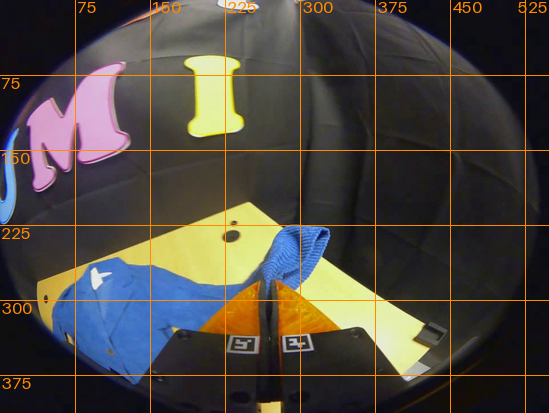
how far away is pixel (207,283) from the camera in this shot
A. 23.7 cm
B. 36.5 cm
B
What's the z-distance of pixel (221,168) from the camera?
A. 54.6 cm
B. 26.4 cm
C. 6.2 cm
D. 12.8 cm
A
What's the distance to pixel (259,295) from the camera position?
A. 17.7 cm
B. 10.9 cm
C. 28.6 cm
B
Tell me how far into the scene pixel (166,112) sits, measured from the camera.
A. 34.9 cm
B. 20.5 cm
A
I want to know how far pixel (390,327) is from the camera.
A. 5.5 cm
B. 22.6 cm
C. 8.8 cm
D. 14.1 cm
B
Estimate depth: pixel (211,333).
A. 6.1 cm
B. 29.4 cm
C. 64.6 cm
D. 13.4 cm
A
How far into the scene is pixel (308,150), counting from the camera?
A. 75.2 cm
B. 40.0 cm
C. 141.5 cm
A
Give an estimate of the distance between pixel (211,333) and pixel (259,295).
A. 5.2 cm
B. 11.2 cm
A
